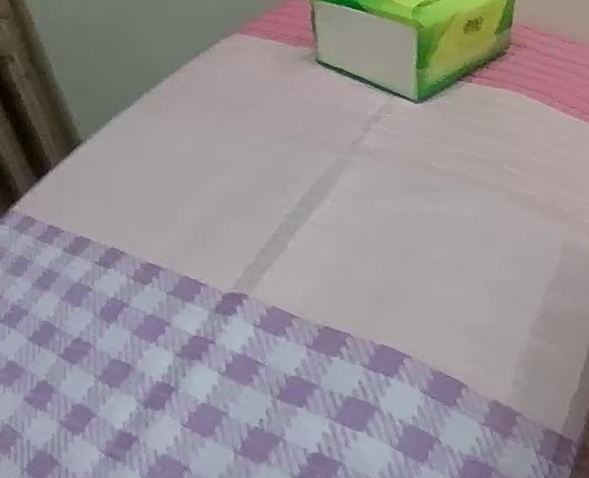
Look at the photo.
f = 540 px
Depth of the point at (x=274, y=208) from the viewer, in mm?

roughly 290 millimetres

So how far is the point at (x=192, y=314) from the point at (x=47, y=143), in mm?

roughly 823 millimetres

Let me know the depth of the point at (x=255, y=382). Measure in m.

roughly 0.215 metres

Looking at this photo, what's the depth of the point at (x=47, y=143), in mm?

roughly 925 millimetres

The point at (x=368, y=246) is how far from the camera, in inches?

roughly 10.4 inches

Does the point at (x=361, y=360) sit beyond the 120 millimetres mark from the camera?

yes

